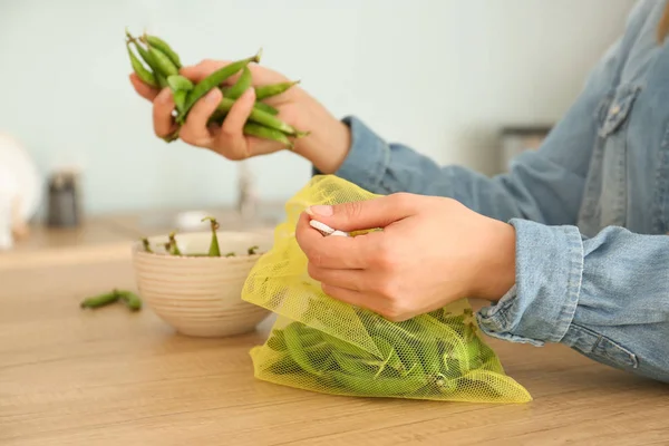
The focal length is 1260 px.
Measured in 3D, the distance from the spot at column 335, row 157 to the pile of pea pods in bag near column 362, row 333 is 377 mm.
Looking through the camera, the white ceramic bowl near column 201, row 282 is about 953 mm away.
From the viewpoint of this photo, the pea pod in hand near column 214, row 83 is 1090 mm away.
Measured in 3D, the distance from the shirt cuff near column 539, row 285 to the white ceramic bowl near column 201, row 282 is 268 mm.
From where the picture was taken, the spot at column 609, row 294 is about 836 mm away.
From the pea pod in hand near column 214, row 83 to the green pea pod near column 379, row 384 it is 377 mm.
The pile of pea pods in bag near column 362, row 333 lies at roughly 824 mm from the camera.
